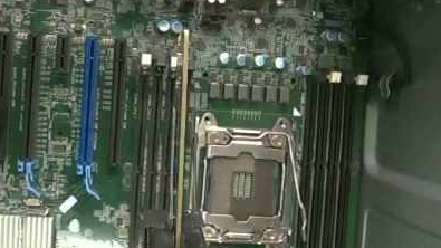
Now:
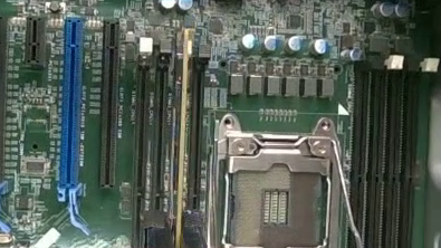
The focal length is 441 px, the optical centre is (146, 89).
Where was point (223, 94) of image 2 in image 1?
[204, 97]
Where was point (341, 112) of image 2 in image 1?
[295, 113]
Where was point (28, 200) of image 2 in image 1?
[53, 174]
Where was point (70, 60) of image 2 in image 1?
[89, 69]
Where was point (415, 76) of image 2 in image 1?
[352, 88]
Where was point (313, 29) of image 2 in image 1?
[275, 49]
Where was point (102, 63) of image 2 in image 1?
[112, 71]
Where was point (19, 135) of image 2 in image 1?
[48, 124]
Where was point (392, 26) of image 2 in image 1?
[337, 48]
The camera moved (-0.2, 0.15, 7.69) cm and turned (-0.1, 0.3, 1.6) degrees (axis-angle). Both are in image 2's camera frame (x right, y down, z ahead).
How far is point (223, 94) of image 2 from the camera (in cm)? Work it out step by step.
Same point in image 1: (204, 97)
Lens distortion: small
Corrected for the turn = (204, 97) rotated by (0.1, -0.3, -1.6) degrees = (202, 95)
Disparity in x = 202 - 223 = -21 px
Pixels from centre = 202 - 146 = 56 px
Depth = (focal length * move right - pixels from centre * move ahead) / disparity = (441 * (-0.2) - 56 * 7.69) / (-21) = (-88.2 - 430.64) / (-21) = -518.84 / (-21) = 24.7 cm
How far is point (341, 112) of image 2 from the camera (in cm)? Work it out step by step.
Same point in image 1: (295, 113)
Lens distortion: small
Corrected for the turn = (295, 113) rotated by (0.1, -0.3, -1.6) degrees = (293, 108)
Disparity in x = 293 - 341 = -48 px
Pixels from centre = 293 - 146 = 147 px
Depth = (focal length * move right - pixels from centre * move ahead) / disparity = (441 * (-0.2) - 147 * 7.69) / (-48) = (-88.2 - 1130.43) / (-48) = -1218.63 / (-48) = 25.4 cm
